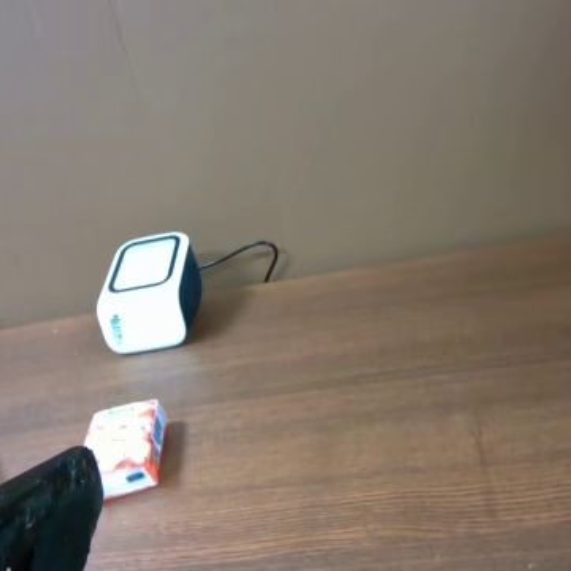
| the small red-and-white box seen at [126, 427] left-right relation to gripper | left |
| forward distance from the gripper tips along the tool axis to the small red-and-white box seen at [126, 427] | 22.8 cm |
